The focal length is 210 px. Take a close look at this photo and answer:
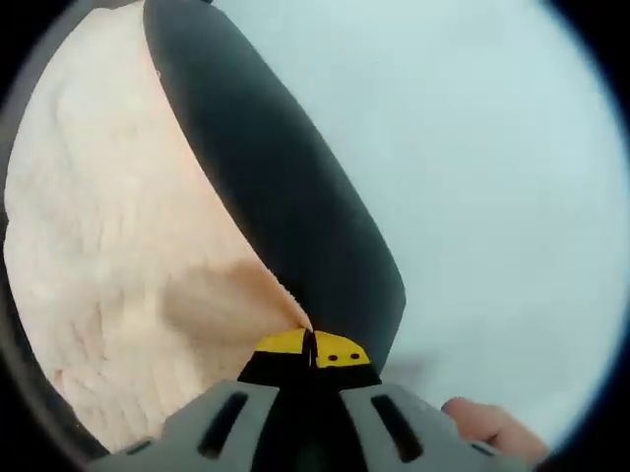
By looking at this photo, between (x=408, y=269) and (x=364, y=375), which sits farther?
(x=408, y=269)

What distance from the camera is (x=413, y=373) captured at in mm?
435

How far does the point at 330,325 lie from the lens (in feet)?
0.640

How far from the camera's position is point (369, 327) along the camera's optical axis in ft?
0.791

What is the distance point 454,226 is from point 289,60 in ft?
1.546

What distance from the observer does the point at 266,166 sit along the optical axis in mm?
215

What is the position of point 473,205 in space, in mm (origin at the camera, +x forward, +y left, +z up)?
(258, -255, 49)

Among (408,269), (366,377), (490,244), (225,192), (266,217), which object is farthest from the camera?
(408,269)

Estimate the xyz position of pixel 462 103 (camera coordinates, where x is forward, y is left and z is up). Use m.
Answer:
(0.210, -0.228, 0.204)

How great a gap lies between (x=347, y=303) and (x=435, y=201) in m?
0.220

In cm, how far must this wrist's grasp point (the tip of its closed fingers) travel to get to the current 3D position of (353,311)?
11.3

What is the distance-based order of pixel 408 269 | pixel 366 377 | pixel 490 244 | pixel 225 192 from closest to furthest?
1. pixel 366 377
2. pixel 225 192
3. pixel 490 244
4. pixel 408 269

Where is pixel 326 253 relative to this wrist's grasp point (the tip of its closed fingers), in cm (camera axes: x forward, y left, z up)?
(10.5, -0.2, 3.5)

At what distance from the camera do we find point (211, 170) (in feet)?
0.530

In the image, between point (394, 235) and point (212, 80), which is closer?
point (212, 80)

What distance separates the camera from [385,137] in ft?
1.004

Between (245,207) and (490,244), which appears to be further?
(490,244)

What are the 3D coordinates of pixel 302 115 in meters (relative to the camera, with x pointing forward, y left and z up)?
(0.340, 0.022, 0.223)

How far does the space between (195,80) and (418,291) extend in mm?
511

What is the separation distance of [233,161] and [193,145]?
0.045 m

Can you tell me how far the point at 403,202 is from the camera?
13.01 inches

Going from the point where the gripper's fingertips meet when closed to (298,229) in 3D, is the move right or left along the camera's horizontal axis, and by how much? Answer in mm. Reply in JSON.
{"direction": "left", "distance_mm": 28}

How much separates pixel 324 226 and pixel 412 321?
0.321 meters

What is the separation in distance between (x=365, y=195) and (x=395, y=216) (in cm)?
6.6

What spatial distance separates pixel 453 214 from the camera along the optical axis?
0.285 m

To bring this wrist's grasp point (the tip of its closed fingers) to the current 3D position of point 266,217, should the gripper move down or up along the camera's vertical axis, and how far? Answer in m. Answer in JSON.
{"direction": "up", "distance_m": 0.072}

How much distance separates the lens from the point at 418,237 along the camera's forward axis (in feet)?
1.094
